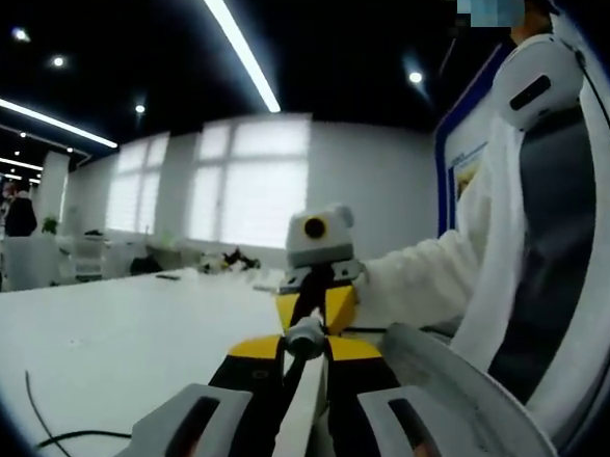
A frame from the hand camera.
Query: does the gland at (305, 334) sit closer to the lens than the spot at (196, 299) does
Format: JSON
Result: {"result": true}
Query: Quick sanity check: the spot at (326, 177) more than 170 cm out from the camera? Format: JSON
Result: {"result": true}
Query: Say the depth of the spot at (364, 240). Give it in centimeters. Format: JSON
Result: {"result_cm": 229.6}
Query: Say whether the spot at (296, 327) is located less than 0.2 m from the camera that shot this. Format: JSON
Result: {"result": true}
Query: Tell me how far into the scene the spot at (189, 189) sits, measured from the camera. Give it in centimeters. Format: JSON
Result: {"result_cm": 257.1}
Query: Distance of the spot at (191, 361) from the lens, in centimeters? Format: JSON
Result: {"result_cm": 40.6}
